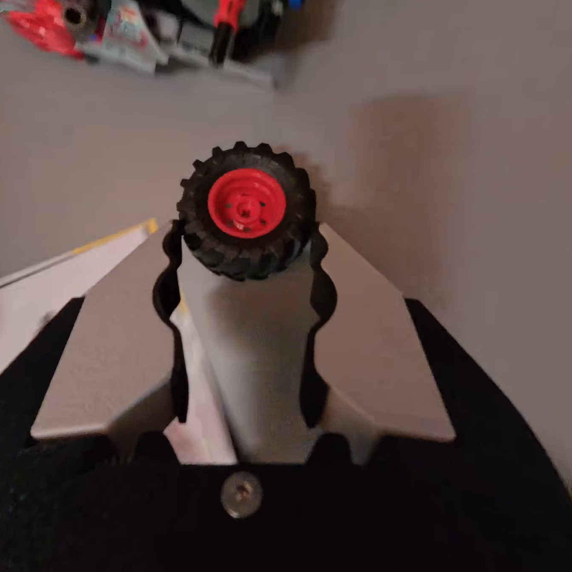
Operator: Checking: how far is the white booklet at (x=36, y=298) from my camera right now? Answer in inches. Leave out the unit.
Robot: 7.0
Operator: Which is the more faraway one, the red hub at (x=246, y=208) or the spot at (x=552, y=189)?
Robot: spot at (x=552, y=189)
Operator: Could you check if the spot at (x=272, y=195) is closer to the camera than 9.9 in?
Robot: yes
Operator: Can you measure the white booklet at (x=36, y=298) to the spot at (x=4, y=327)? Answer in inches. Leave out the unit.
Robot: 1.1
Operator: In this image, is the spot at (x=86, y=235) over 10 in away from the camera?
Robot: no
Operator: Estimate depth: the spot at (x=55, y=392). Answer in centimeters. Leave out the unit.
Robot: 6.5
